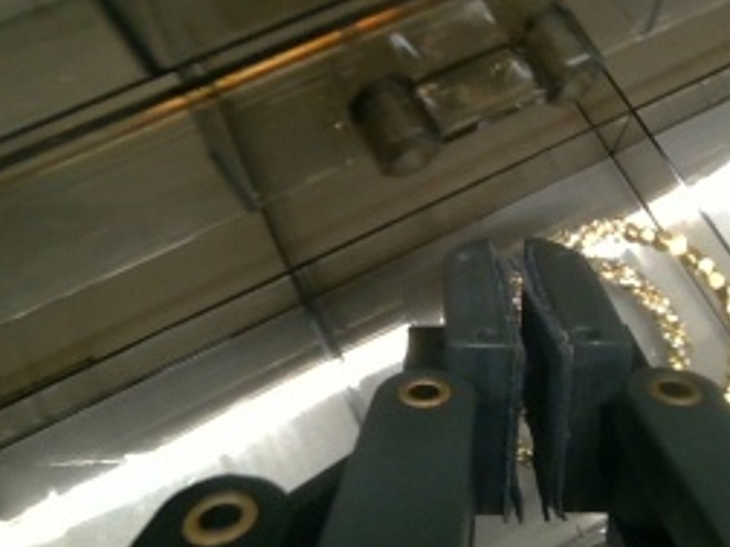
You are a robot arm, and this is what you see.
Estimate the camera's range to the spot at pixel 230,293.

Depth: 139 mm.

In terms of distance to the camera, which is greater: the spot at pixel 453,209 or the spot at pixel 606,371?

The spot at pixel 453,209 is more distant.

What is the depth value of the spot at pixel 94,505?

The spot at pixel 94,505 sits about 129 mm away.

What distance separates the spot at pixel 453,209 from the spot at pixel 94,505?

Just about 93 mm.

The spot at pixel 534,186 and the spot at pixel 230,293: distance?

Just about 70 mm.

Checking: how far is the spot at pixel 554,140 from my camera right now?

Estimated at 139 mm.

